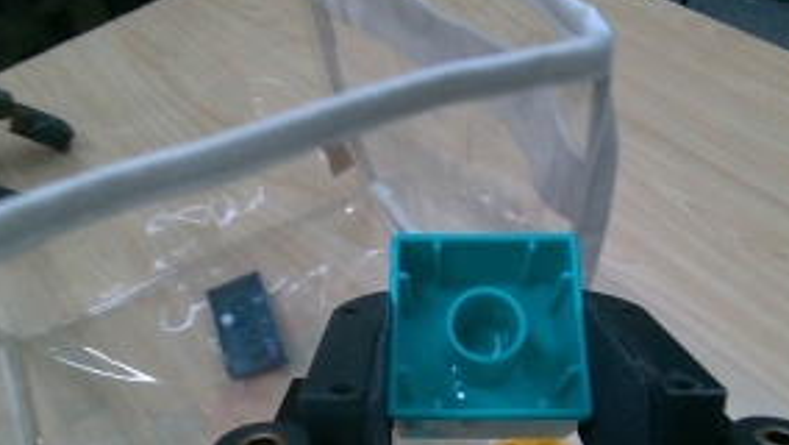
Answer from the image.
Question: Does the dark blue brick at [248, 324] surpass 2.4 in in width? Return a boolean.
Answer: False

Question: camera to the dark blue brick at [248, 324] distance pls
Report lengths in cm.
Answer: Roughly 33.1 cm from the viewpoint.

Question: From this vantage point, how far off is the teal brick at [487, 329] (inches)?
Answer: Its depth is about 4.0 in.

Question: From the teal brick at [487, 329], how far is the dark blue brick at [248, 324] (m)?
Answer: It comes to 0.254 m.

